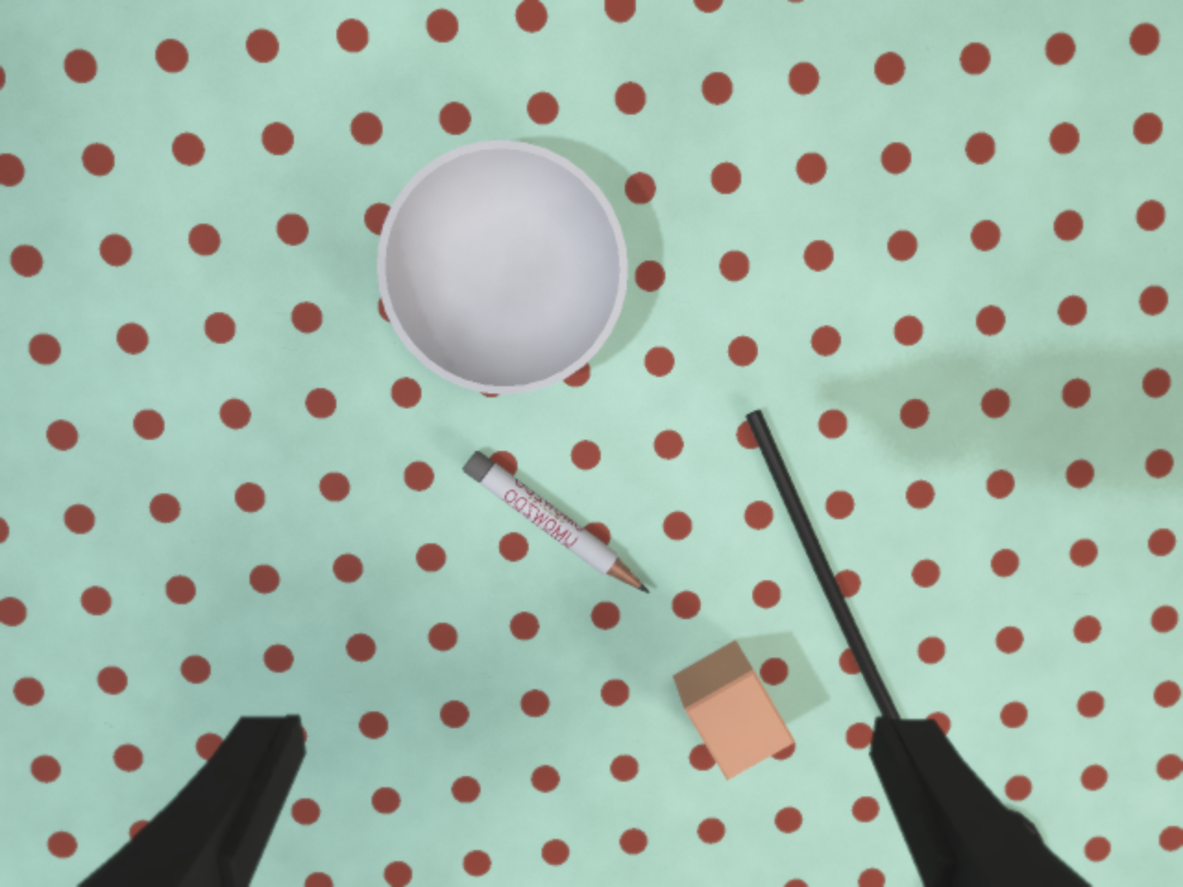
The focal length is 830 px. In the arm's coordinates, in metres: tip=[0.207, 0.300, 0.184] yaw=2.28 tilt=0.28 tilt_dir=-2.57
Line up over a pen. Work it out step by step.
Pen: pixel (549, 518)
Going straight down, the gripper lands at: (568, 490)
Error right in the picture ≈ -0.008 m
Error up in the picture ≈ -0.009 m
Picture right, in the arm's axes = (cos(yaw), sin(yaw)) = (cos(2.28), sin(2.28)) = (-0.651, 0.759)
Picture up, in the arm's axes = (-sin(yaw), cos(yaw)) = (-0.759, -0.651)
Move = error right * picture right + error up * picture up = -0.008 * (-0.651, 0.759) + (-0.009) * (-0.759, -0.651) = (0.012, 0.000) m
Goal = tip + move = (0.207, 0.300) + (0.012, 0.000) = (0.219, 0.300) m
Length of the move = sqrt(0.012^2 + 0.000^2) = 0.012 m
Lined up already (within 0.02 m)? 0.012 < 0.02, so yes
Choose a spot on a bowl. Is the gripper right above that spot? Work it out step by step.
Bowl: pixel (501, 267)
Going straight down, the gripper lands at: (568, 490)
Error right in the picture ≈ -0.027 m
Error up in the picture ≈ 0.092 m
Picture right, in the arm's axes = (cos(yaw), sin(yaw)) = (cos(2.28), sin(2.28)) = (-0.651, 0.759)
Picture up, in the arm's axes = (-sin(yaw), cos(yaw)) = (-0.759, -0.651)
Move = error right * picture right + error up * picture up = -0.027 * (-0.651, 0.759) + 0.092 * (-0.759, -0.651) = (-0.052, -0.080) m
Goal = tip + move = (0.207, 0.300) + (-0.052, -0.080) = (0.155, 0.220) m
Length of the move = sqrt((-0.052)^2 + (-0.080)^2) = 0.095 m
Lined up (within 0.02 m)? 0.095 >= 0.02, so no
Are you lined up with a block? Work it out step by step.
Block: pixel (731, 710)
Going straight down, the gripper lands at: (568, 490)
Error right in the picture ≈ 0.062 m
Error up in the picture ≈ -0.081 m
Picture right, in the arm's axes = (cos(yaw), sin(yaw)) = (cos(2.28), sin(2.28)) = (-0.651, 0.759)
Picture up, in the arm's axes = (-sin(yaw), cos(yaw)) = (-0.759, -0.651)
Move = error right * picture right + error up * picture up = 0.062 * (-0.651, 0.759) + (-0.081) * (-0.759, -0.651) = (0.021, 0.100) m
Goal = tip + move = (0.207, 0.300) + (0.021, 0.100) = (0.228, 0.400) m
Length of the move = sqrt(0.021^2 + 0.100^2) = 0.102 m
Lined up (within 0.02 m)? 0.102 >= 0.02, so no
